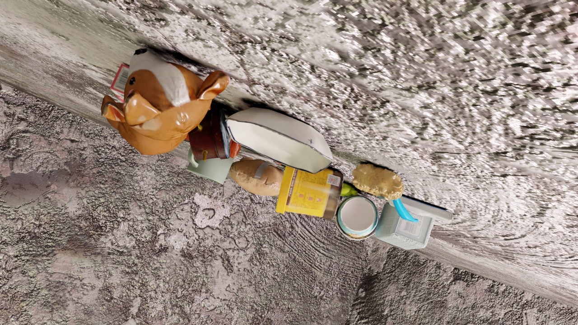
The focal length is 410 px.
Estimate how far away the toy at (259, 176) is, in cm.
99.4
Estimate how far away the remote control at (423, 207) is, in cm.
80.2
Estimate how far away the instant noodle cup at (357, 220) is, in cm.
95.8
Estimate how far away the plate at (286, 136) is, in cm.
64.6
